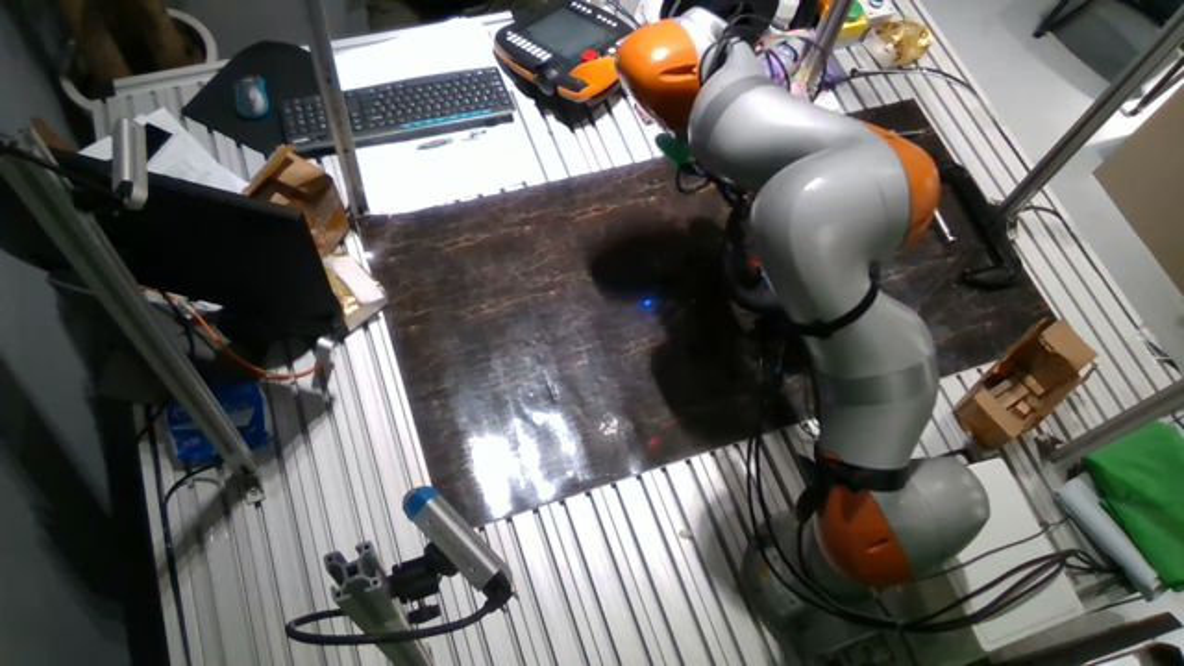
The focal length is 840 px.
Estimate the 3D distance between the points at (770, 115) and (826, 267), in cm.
22.4
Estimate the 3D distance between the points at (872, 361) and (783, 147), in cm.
27.4
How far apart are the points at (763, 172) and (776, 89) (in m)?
0.103
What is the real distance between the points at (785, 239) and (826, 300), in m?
0.081
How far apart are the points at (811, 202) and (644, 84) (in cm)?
38.1
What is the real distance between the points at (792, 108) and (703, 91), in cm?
12.3
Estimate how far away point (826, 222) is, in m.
0.870
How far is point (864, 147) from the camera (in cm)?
90.9
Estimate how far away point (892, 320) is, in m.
0.913
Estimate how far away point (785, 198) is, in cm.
88.3
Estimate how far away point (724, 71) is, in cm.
106.7
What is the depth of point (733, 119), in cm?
101.3
